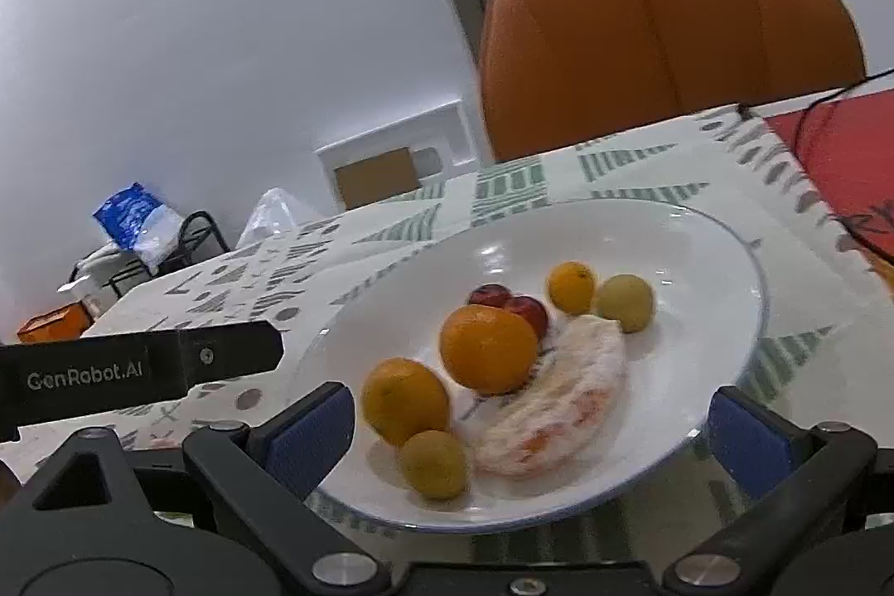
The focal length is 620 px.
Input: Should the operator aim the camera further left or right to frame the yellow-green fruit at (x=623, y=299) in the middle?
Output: Right
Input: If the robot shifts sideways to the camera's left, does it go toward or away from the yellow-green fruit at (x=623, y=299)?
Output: Away from
